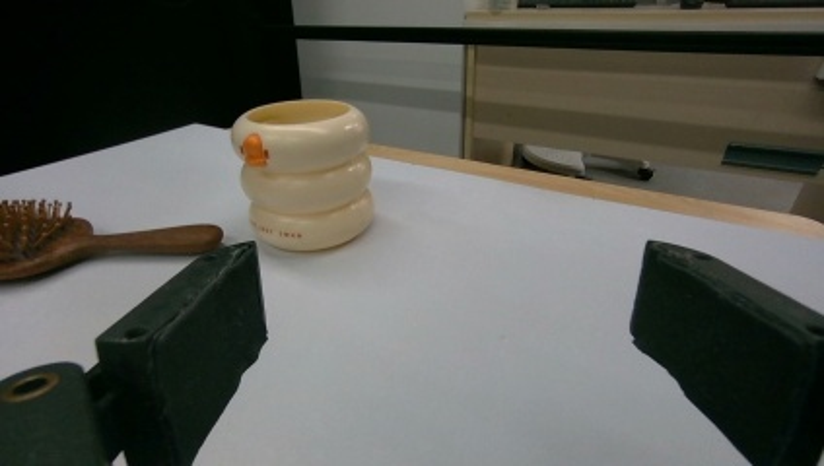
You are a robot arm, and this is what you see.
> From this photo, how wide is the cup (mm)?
95 mm
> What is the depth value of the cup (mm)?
298 mm
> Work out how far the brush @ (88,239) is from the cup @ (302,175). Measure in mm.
177 mm
